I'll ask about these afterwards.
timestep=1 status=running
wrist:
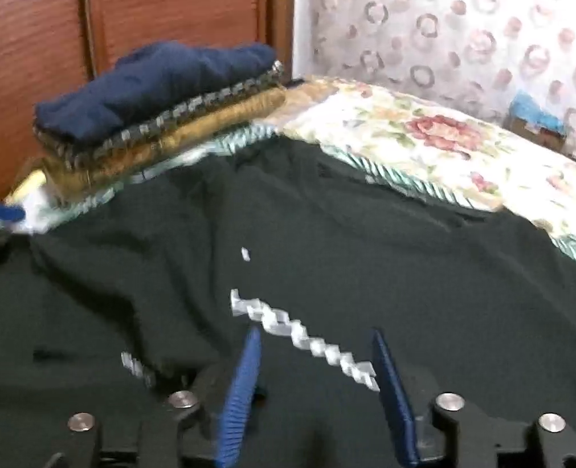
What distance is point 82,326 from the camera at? It's about 7.5 inches away.
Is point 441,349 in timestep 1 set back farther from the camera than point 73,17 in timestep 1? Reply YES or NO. NO
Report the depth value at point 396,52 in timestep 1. Around 71.2 inches.
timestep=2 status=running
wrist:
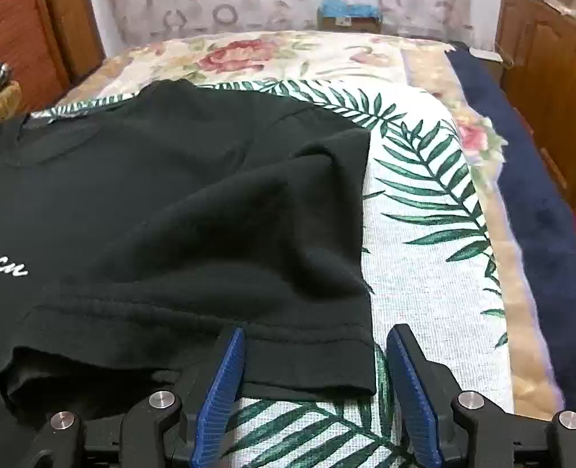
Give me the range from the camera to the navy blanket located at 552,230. The navy blanket located at 552,230 sits about 18.6 inches away.
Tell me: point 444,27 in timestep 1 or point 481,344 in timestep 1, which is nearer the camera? The closer one is point 481,344 in timestep 1.
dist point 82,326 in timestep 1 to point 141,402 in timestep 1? 2.8 inches or so.
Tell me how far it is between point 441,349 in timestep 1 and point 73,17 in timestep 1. ~39.3 inches
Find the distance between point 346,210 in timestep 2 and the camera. Its depth is about 6.1 inches.
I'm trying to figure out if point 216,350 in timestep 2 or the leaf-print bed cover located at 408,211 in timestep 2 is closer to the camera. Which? Point 216,350 in timestep 2 is the nearer one.
